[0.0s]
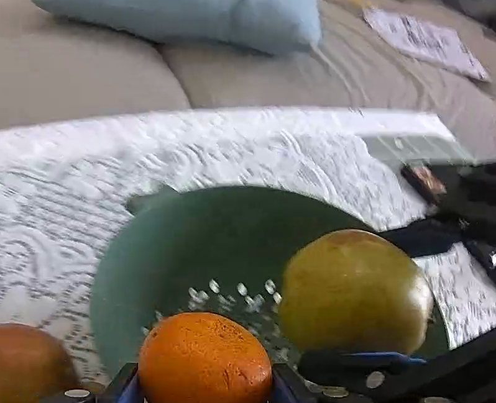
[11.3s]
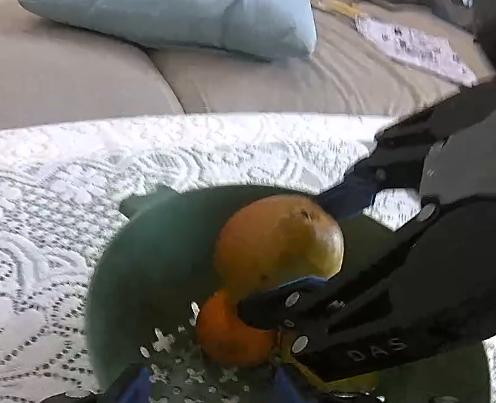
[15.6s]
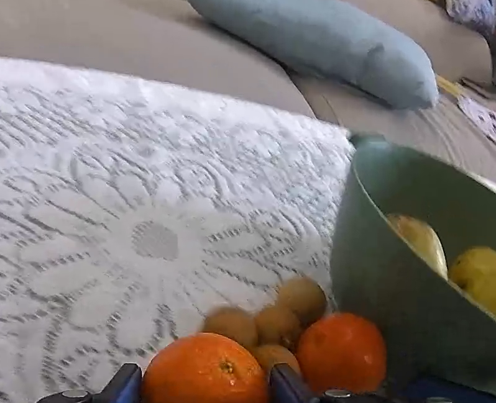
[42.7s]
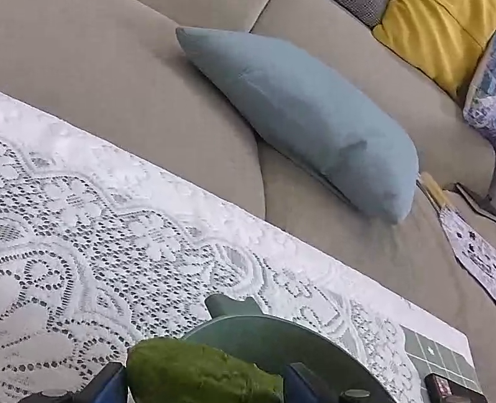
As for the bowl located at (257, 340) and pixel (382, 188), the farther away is pixel (382, 188).
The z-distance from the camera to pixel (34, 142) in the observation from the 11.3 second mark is 41 centimetres.
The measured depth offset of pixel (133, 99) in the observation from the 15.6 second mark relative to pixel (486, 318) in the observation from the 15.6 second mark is 27 centimetres.
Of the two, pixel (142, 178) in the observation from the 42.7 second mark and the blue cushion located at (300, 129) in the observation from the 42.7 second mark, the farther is the blue cushion located at (300, 129) in the observation from the 42.7 second mark.
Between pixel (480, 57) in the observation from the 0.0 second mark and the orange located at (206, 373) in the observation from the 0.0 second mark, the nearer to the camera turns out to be the orange located at (206, 373) in the observation from the 0.0 second mark.
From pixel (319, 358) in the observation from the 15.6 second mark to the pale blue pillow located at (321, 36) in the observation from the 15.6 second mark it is 65 centimetres.
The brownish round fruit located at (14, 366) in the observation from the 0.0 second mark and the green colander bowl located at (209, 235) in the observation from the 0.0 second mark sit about 15 centimetres from each other.
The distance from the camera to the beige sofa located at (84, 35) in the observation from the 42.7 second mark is 60 centimetres.
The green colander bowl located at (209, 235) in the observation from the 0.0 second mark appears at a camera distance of 30 centimetres.
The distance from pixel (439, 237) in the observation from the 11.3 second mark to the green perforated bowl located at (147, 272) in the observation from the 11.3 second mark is 15 centimetres.
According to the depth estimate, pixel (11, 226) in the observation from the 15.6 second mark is 23 centimetres from the camera.
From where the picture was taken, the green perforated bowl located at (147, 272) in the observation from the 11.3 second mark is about 24 centimetres away.
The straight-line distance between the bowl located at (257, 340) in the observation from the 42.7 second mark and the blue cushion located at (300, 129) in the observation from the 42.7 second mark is 49 centimetres.
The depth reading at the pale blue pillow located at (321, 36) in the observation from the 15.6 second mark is 73 centimetres.
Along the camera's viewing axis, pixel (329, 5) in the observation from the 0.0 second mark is 108 centimetres out.
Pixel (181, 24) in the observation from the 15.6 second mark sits 73 centimetres from the camera.
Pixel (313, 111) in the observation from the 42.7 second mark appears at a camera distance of 69 centimetres.
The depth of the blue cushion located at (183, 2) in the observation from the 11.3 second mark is 64 centimetres.
